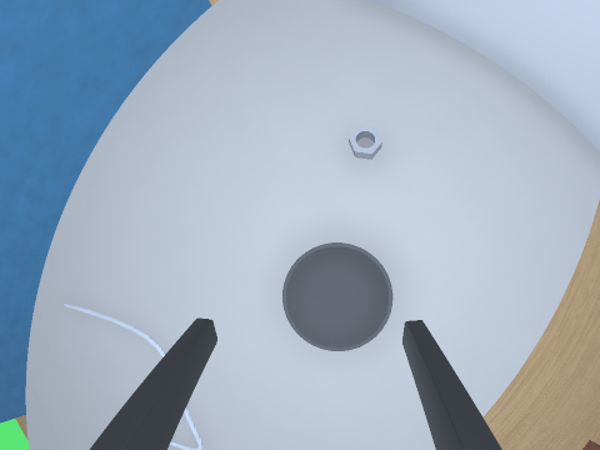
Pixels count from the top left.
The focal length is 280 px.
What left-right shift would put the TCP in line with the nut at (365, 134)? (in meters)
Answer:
Right 0.041 m.
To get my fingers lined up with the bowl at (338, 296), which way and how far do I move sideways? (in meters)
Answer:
Right 0.015 m.
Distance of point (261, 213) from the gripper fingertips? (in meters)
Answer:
Roughly 0.160 m.
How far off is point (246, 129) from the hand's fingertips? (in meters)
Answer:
Roughly 0.222 m.
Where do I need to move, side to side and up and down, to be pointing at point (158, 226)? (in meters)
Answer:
Left 0.174 m, up 0.002 m.
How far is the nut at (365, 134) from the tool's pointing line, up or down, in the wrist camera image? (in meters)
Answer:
Up 0.086 m.
